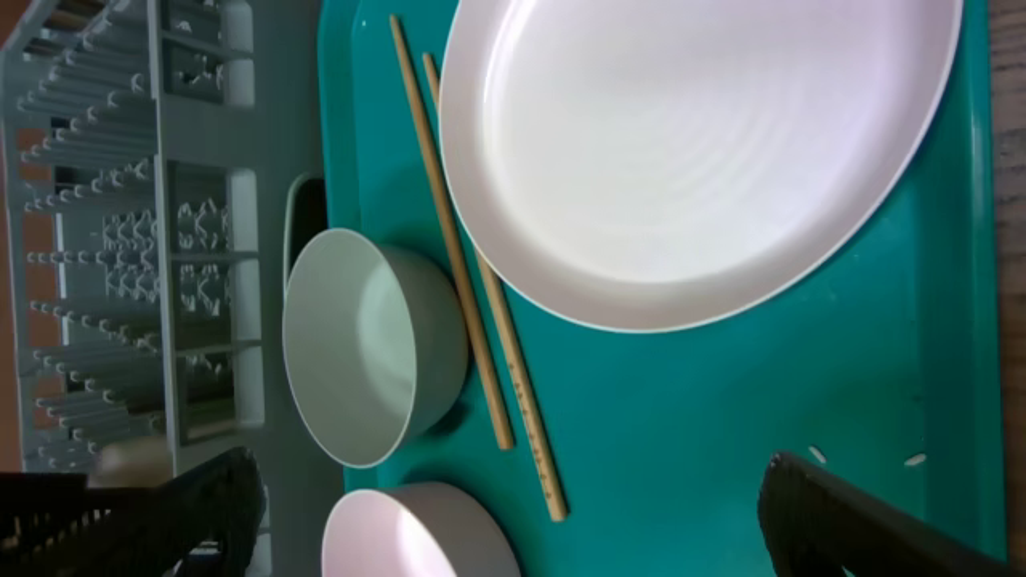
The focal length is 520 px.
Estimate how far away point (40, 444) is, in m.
0.591
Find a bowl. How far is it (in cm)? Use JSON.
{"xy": [372, 322], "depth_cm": 31.7}
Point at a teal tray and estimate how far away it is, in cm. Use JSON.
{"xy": [850, 371], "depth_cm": 16.6}
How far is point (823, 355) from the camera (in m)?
0.171
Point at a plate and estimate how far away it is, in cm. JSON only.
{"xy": [682, 137], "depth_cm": 19.4}
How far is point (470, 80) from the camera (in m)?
0.242
